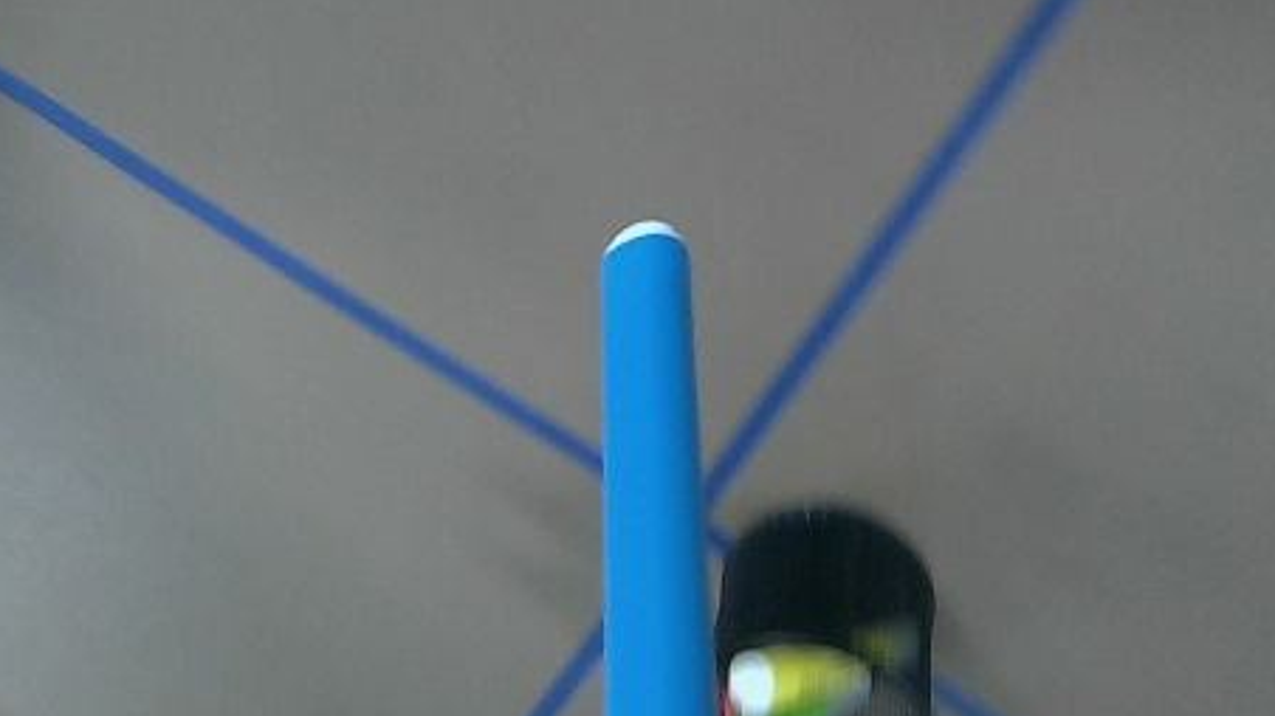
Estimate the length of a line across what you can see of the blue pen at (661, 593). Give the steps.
True size ≈ 1.3 cm
Endpoints: (604, 594), (706, 593)
Apparent size = sqrt((706 - 604)^2 + (594 - 593)^2) = 102 px
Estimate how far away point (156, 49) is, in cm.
50.6
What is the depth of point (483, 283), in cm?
50.4
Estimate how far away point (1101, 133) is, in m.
0.428
